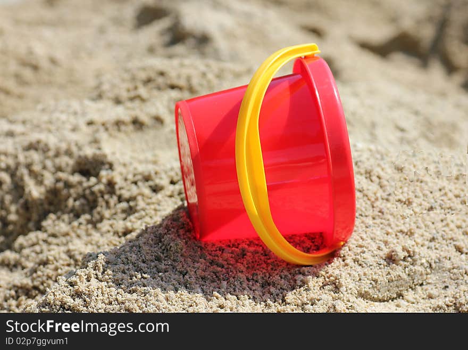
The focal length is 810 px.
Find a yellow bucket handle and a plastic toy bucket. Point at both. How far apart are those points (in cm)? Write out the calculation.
Yellow bucket handle: pixel (255, 159), depth ~ 55.3 cm
Plastic toy bucket: pixel (276, 167), depth ~ 56.3 cm
Gap in the image plane ~ 1.6 cm
Depth gap = 56.3 - 55.3 = 1.0 cm
Total distance = sqrt(gap in the image plane**2 + depth gap**2) = sqrt(1.6**2 + 1.0**2) = 1.9 cm
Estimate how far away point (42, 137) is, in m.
0.731
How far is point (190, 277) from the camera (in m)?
0.579
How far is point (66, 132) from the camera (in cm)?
74.0
